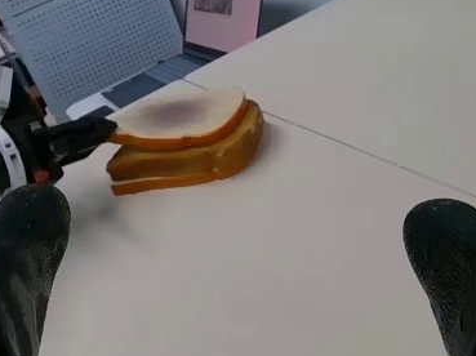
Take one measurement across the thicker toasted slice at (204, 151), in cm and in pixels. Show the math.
Real size ~ 14.7 cm
Edge pixels: (112, 185), (262, 130)
Size in the image = sqrt((262 - 112)**2 + (185 - 130)**2) = 160 px
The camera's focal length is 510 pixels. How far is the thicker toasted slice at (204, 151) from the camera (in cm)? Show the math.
Depth = focal length * real size / size in the image = 510 * 14.7 / 160 = 46.9 cm
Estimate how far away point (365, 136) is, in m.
0.43
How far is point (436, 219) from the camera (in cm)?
9.1
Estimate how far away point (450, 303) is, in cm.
8.6
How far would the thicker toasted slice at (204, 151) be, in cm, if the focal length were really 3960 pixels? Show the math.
Depth = focal length * real size / size in the image = 3960 * 14.7 / 160 = 363.8 cm
